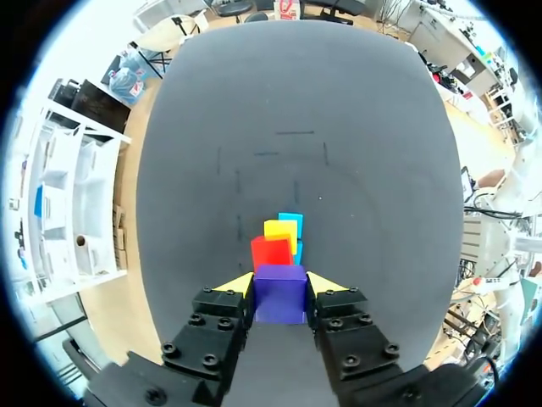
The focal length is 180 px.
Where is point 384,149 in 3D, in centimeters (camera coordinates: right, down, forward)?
(17.2, -9.5, 24.7)

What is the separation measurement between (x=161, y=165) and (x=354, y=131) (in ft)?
1.102

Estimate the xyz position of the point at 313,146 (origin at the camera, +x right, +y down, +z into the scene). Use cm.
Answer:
(5.1, -9.1, 25.2)

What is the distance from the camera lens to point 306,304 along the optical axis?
0.094m

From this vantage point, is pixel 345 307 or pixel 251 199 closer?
pixel 345 307

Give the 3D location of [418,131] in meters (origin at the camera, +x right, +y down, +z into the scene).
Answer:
(0.270, -0.148, 0.243)

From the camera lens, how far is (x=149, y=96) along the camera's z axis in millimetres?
1050

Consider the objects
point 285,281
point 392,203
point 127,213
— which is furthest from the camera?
point 127,213

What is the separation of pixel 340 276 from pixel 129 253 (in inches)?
59.50

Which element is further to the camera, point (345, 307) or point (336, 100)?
point (336, 100)

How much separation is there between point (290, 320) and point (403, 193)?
26.2 cm

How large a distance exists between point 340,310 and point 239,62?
40.7 centimetres

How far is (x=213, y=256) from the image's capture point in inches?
10.00

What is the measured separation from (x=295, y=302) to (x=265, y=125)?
247 mm

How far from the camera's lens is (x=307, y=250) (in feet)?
0.812

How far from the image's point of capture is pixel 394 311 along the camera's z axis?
0.770 feet

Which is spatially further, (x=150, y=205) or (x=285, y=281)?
(x=150, y=205)

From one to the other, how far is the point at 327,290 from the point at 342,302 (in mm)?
13

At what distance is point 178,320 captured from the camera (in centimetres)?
25.3

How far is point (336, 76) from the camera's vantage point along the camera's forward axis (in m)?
0.255

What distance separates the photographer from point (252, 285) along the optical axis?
9.7cm

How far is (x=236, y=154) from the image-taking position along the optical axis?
25.8 centimetres

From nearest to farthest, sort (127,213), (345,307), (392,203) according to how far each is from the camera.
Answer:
(345,307)
(392,203)
(127,213)
